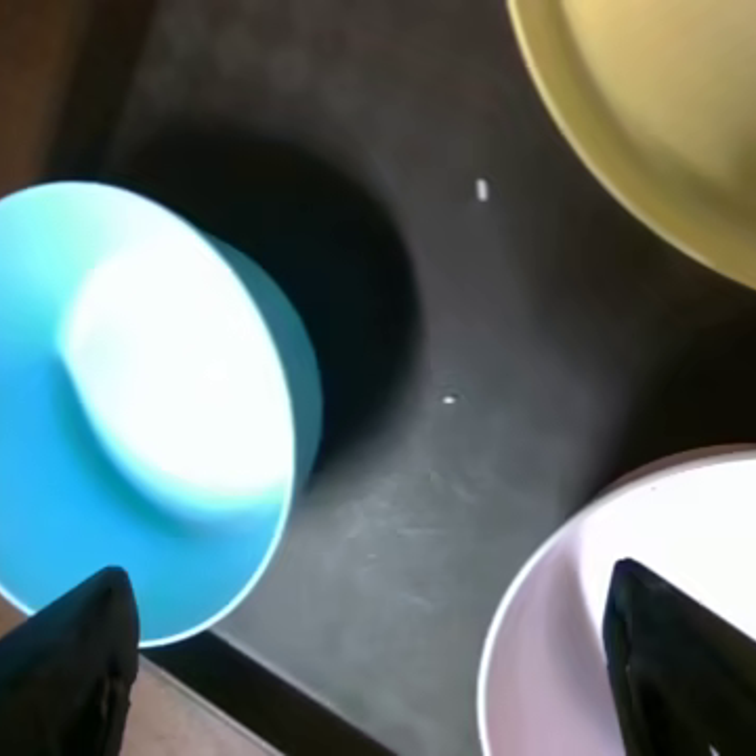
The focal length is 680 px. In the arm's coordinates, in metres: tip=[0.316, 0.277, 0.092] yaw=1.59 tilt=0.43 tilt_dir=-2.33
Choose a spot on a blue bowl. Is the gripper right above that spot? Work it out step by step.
Blue bowl: pixel (114, 381)
Going straight down, the gripper lands at: (471, 457)
Error right in the picture ≈ -0.115 m
Error up in the picture ≈ 0.016 m
Picture right, in the arm's axes = (cos(yaw), sin(yaw)) = (cos(1.59), sin(1.59)) = (-0.019, 1.000)
Picture up, in the arm's axes = (-sin(yaw), cos(yaw)) = (-1.000, -0.019)
Move = error right × picture right + error up × picture up = -0.115 × (-0.019, 1.000) + 0.016 × (-1.000, -0.019) = (-0.014, -0.115) m
Target = tip + move = (0.316, 0.277) + (-0.014, -0.115) = (0.302, 0.162) m
Length of the move = √((-0.014)² + (-0.115)²) = 0.116 m
Lined up (within 0.02 m)? 0.116 ≥ 0.02, so no
